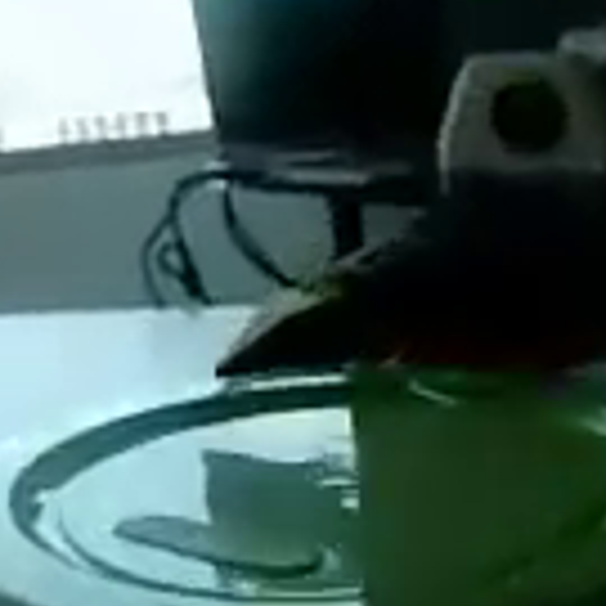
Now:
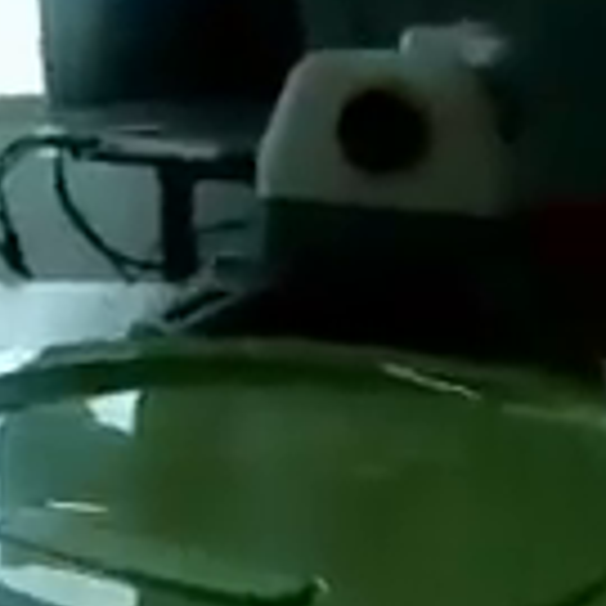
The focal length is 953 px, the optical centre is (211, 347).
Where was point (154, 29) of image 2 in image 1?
[313, 61]
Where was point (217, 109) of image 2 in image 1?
[379, 136]
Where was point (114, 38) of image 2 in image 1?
[275, 73]
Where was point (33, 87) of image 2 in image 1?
[203, 123]
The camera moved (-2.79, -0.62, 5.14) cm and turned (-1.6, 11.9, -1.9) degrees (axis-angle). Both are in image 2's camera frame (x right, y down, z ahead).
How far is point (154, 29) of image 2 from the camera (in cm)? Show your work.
Same point in image 1: (313, 61)
Lens distortion: too large to triangulate
Estimated depth ≈ 93.3 cm
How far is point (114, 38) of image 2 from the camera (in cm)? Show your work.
Same point in image 1: (275, 73)
Lens distortion: too large to triangulate
Estimated depth ≈ 90.2 cm
